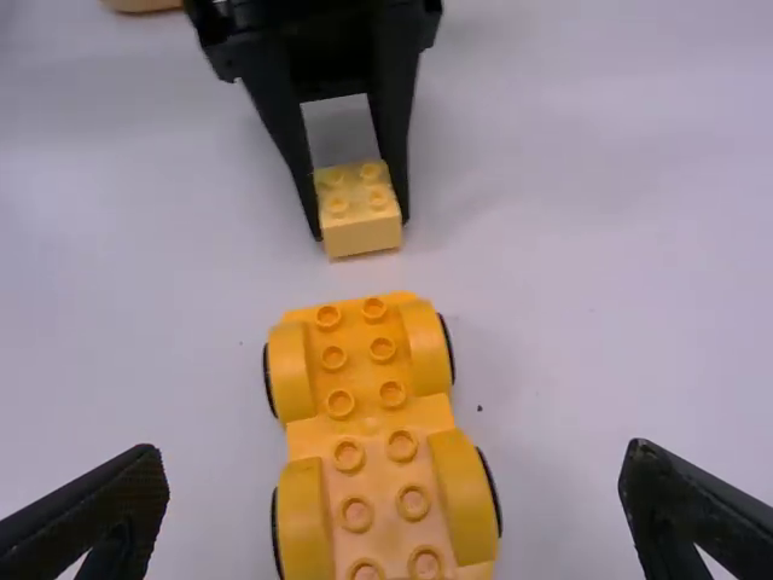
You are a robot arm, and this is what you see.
How wide is the pale yellow two-by-two brick @ (362, 236), for grasping purposes? -> 33 millimeters.
Where along the depth axis is the pale yellow two-by-two brick @ (362, 236), counting from the camera? -> 197 millimeters.
